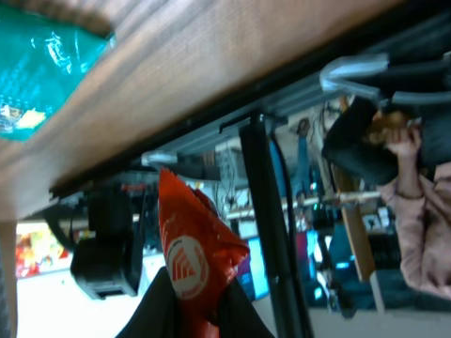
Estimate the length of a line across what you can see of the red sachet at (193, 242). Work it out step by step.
True span ≈ 1.9 cm
Opposite edges: (164, 249), (233, 234)
Span in the image = √((233 - 164)² + (249 - 234)²) = 71 px
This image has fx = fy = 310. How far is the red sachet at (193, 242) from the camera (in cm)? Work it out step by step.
Depth = focal length × true span / span in the image = 310 × 1.9 / 71 = 8.3 cm
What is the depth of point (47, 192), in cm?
54.4
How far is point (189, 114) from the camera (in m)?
0.289
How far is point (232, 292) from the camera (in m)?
0.073
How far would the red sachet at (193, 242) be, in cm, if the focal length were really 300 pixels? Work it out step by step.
Depth = focal length × true span / span in the image = 300 × 1.9 / 71 = 8.0 cm
